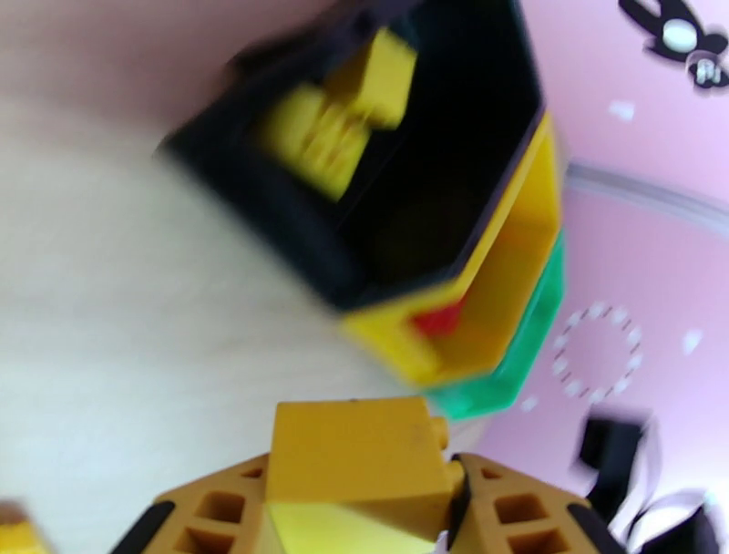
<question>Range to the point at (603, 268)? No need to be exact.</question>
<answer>0.57 m</answer>
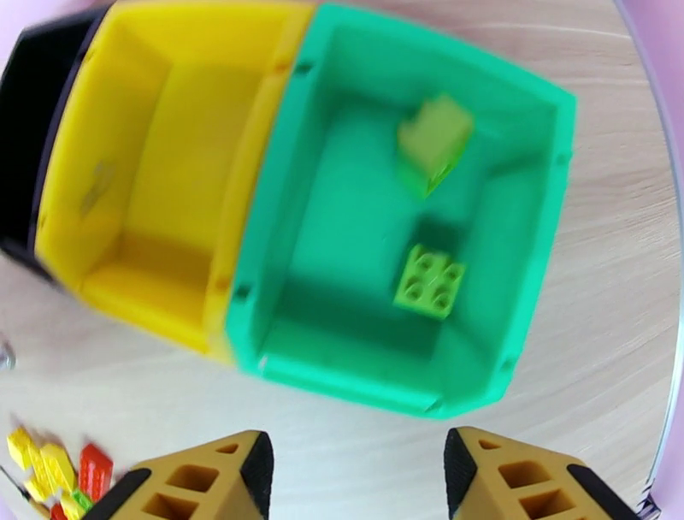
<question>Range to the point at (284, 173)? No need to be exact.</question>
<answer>0.13 m</answer>
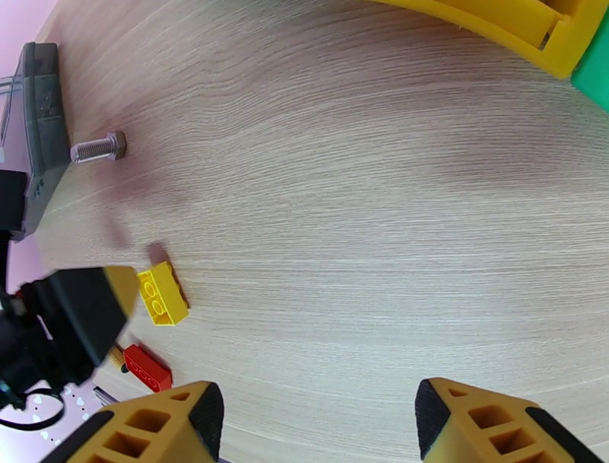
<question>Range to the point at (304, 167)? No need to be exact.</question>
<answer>0.17 m</answer>
